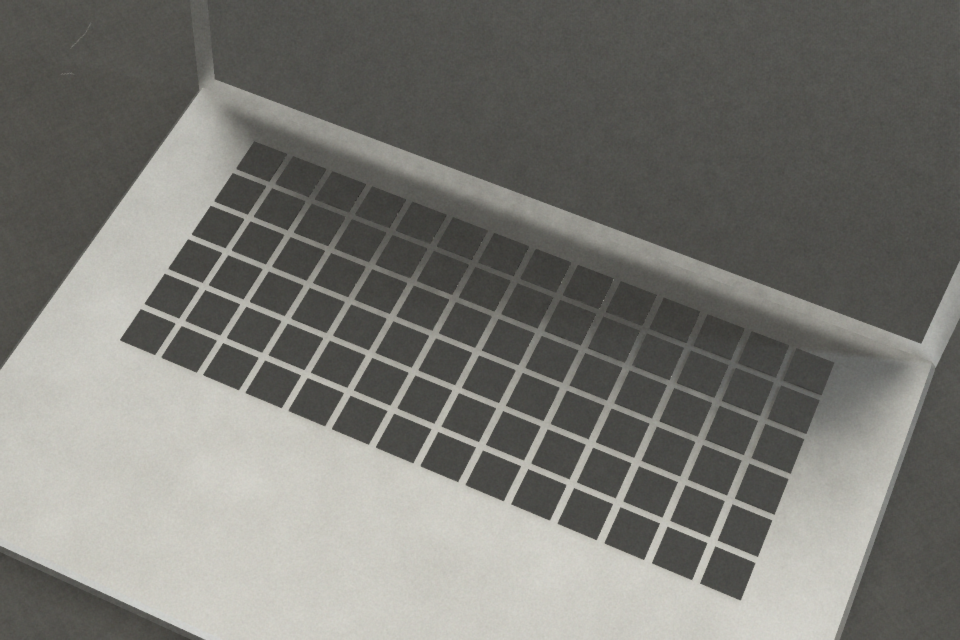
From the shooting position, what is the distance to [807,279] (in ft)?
2.10

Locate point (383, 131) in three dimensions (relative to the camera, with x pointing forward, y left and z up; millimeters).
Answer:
(683, 41, 80)

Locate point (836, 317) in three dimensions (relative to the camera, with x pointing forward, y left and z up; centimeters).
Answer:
(64.9, -14.4, 0.1)

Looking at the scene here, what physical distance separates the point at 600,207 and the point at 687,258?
0.136 feet

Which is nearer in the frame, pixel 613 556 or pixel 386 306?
pixel 613 556

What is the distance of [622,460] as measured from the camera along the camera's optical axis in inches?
24.30

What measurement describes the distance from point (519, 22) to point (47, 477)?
9.77 inches

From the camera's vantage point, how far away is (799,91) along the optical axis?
0.57m

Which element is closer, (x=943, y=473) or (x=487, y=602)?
(x=487, y=602)

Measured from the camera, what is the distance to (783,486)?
0.61 metres

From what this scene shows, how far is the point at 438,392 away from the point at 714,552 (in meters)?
0.12

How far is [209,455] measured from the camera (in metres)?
0.62

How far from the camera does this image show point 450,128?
663 millimetres

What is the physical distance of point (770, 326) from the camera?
652 mm

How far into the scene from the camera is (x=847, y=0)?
535mm

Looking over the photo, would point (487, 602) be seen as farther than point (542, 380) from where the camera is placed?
No

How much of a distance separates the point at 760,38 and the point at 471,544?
0.694ft

